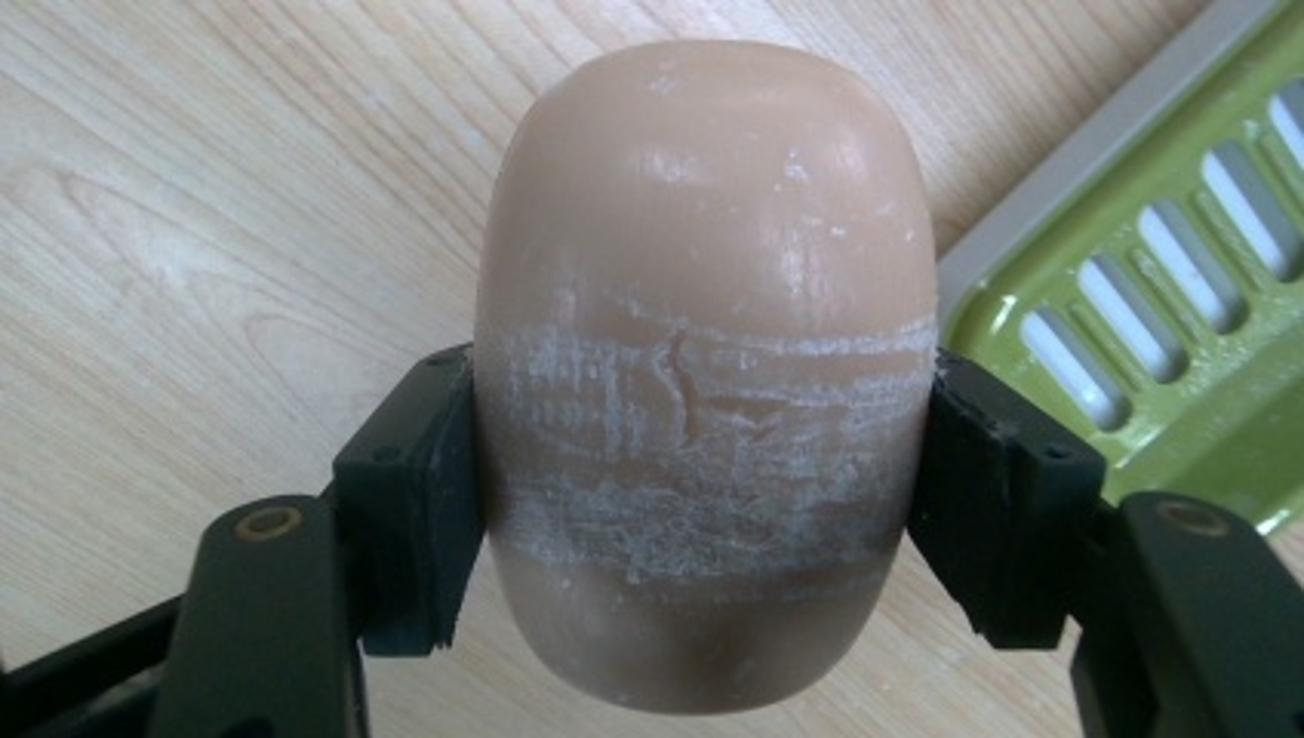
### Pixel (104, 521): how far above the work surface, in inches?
Roughly 0.0 in

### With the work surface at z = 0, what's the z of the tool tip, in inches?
Roughly 2.1 in

